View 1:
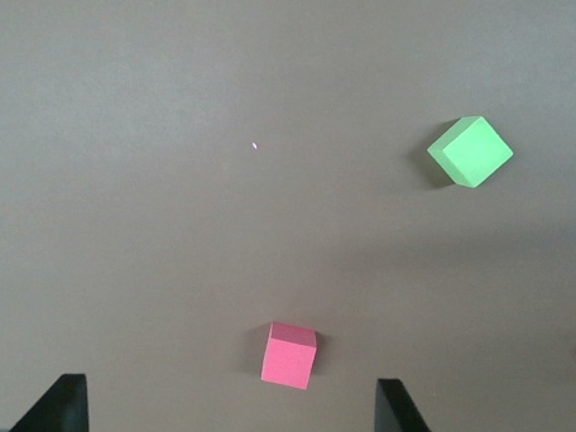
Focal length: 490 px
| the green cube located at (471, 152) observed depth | 580 millimeters. |
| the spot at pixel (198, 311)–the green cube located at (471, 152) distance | 406 millimeters. |
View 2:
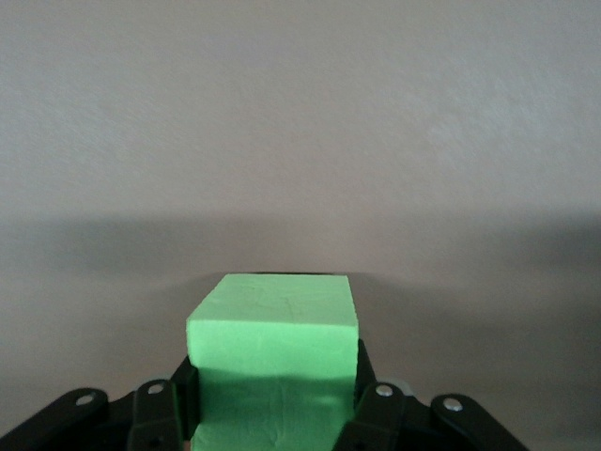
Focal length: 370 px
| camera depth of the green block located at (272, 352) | 121 millimeters. |
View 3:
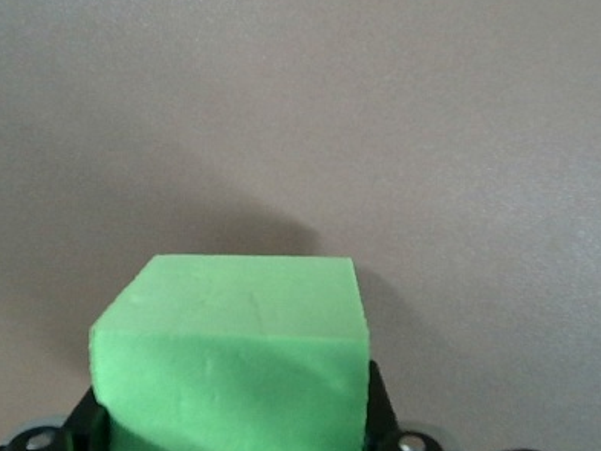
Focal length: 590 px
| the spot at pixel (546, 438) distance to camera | 207 millimeters. |
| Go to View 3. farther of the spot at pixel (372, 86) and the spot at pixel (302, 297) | The spot at pixel (372, 86). |
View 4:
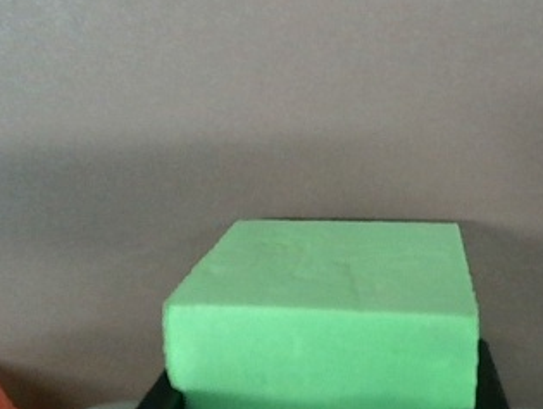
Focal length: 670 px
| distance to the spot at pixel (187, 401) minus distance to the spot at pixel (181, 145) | -54 millimeters. |
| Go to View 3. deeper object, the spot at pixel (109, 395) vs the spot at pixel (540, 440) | The spot at pixel (540, 440). |
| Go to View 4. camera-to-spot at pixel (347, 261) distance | 148 millimeters. |
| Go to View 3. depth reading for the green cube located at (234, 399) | 126 millimeters. |
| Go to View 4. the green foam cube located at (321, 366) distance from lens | 126 millimeters. |
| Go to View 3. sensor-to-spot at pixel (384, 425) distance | 129 millimeters. |
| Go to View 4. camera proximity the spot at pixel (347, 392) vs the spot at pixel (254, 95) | The spot at pixel (347, 392). |
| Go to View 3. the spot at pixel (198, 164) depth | 191 millimeters. |
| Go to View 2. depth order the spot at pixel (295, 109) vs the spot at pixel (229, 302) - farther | The spot at pixel (295, 109). |
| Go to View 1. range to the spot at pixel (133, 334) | 679 millimeters. |
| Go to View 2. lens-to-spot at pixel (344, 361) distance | 121 millimeters. |
